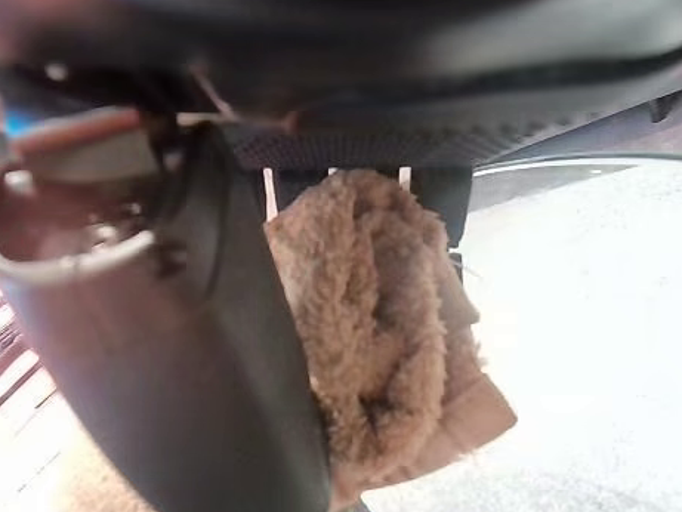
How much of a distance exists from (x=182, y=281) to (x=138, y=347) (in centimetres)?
1.3

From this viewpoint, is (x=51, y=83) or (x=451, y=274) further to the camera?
(x=451, y=274)

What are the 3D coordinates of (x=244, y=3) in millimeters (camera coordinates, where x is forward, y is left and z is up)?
(49, 10, 27)

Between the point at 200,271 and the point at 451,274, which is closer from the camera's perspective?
the point at 200,271

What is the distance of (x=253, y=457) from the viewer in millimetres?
79

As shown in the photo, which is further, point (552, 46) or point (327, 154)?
point (327, 154)

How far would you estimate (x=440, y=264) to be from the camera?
9.5 centimetres

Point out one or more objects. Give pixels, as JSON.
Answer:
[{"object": "cloth", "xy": [375, 323]}]

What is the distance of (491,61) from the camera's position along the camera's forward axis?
59 mm

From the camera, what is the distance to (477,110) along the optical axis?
0.066 m

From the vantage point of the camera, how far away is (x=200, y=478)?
7.7cm

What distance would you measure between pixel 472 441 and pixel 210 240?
7.2 cm

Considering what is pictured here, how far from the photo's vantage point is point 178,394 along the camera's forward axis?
69mm

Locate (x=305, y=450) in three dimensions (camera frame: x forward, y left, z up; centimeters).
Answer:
(8.6, 0.7, -3.9)

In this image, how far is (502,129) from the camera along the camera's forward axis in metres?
0.072

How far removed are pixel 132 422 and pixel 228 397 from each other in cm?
1.6

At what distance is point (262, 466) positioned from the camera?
0.081m
